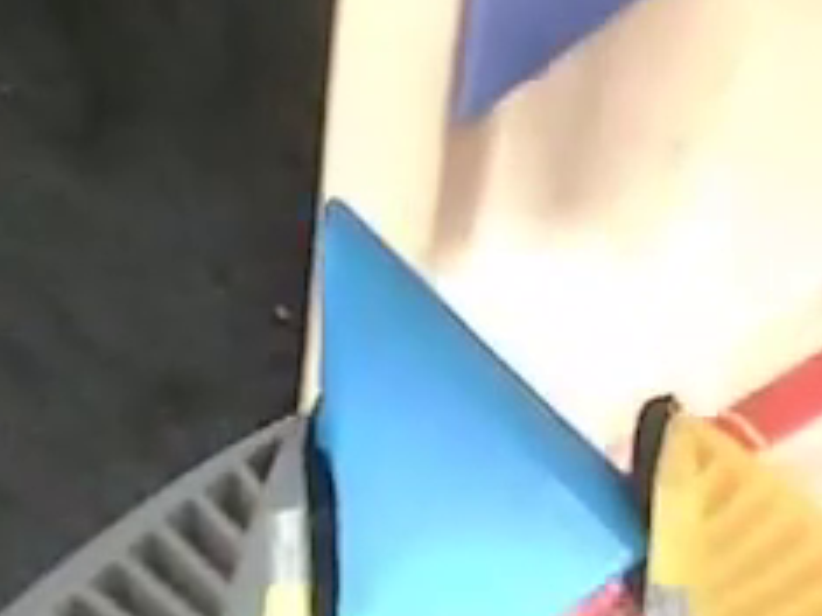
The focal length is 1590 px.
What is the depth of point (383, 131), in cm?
13.1
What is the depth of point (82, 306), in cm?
14.5
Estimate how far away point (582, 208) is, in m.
0.136
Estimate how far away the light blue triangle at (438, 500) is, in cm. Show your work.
Real span ≈ 2.4 cm
Edge pixels: (313, 500), (638, 500)
Span in pixels = 638 − 313 = 325 px
Depth = focal length × real span / span in pixels = 1590 × 2.4 / 325 = 11.7 cm
